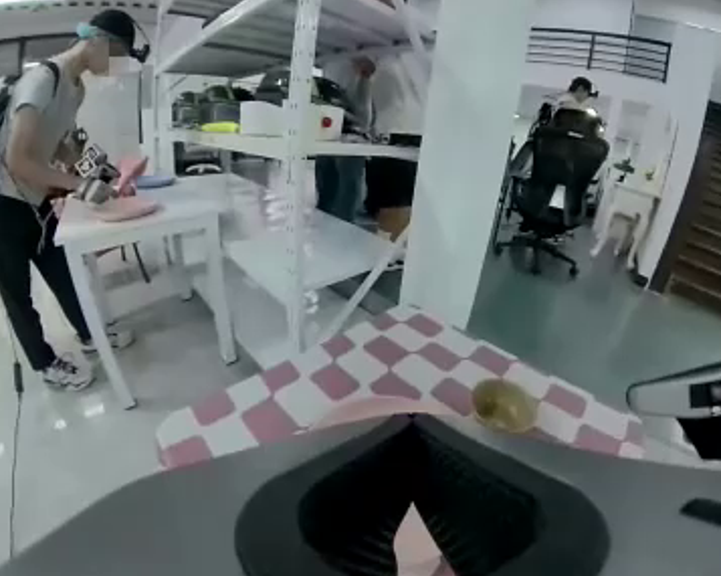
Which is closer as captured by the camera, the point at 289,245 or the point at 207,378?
the point at 289,245

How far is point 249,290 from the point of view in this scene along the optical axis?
1746mm

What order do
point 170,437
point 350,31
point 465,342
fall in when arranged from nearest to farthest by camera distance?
1. point 170,437
2. point 465,342
3. point 350,31

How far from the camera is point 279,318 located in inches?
60.03

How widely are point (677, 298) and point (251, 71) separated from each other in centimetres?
369.6

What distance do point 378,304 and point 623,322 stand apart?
151.9cm

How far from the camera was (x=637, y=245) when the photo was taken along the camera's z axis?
207.6 cm

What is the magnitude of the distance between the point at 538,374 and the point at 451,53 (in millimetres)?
913

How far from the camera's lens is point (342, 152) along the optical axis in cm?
78.7

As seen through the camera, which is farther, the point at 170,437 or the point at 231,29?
the point at 231,29

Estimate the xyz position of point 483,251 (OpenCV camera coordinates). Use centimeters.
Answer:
(47.0, -13.8, 109.7)

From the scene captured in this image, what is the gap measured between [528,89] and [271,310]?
638.2cm

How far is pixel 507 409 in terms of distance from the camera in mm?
482

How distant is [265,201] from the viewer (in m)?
1.714

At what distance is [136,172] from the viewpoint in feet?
5.681

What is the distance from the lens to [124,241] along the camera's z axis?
0.910 metres

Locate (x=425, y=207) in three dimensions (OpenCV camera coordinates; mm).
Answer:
(212, -271, 974)

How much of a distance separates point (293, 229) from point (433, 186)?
1.533 ft

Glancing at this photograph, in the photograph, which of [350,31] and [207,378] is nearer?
[350,31]

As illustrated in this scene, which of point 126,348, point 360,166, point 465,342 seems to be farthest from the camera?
point 360,166

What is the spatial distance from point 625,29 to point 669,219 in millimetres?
5189

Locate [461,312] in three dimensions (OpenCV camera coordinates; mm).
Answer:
(405, 102, 1182)

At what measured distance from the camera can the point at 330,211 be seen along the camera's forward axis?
2.131 metres
